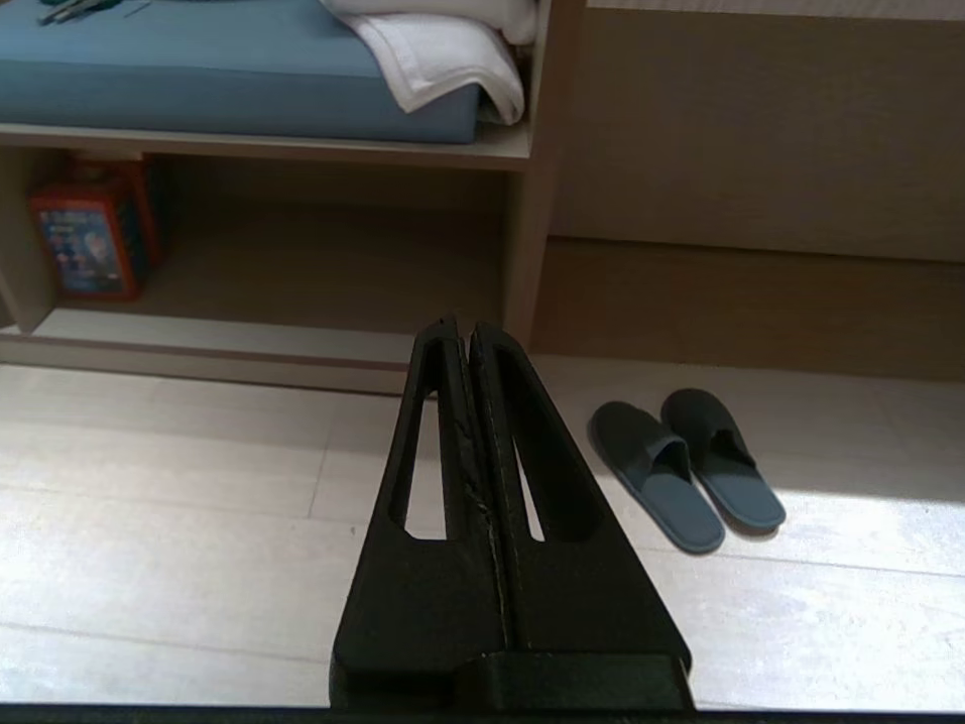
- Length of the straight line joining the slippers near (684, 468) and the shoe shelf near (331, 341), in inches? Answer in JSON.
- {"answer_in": 22.6}
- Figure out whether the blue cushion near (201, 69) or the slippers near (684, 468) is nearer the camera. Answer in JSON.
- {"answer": "blue cushion"}
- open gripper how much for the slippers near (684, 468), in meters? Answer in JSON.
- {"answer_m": 0.102}
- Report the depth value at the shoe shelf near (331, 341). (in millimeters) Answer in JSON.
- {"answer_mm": 1071}
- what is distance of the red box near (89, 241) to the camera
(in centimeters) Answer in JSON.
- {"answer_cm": 106.6}
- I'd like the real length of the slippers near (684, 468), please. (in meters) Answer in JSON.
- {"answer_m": 0.261}
